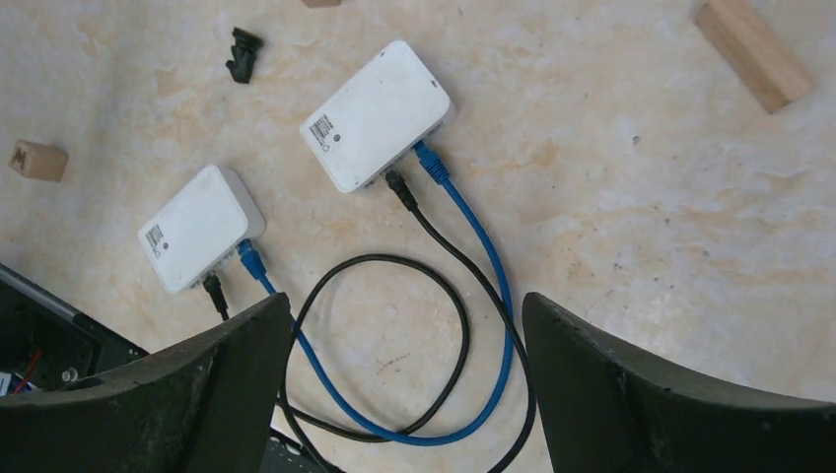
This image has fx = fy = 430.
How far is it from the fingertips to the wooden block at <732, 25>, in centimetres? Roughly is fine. The gap between the jaw tips and the wooden block at <732, 25> is about 25 cm.
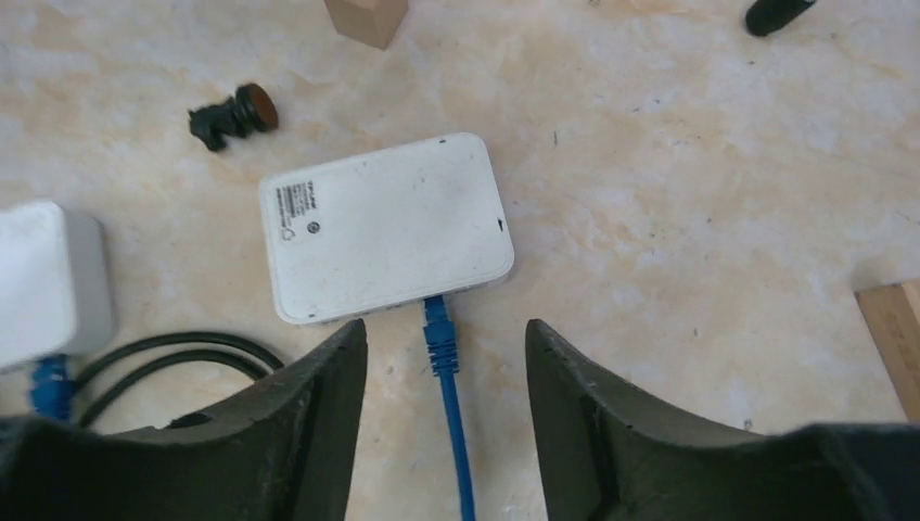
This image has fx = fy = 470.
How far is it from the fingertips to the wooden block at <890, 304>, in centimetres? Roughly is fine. The gap between the jaw tips and the wooden block at <890, 304> is about 19 cm.
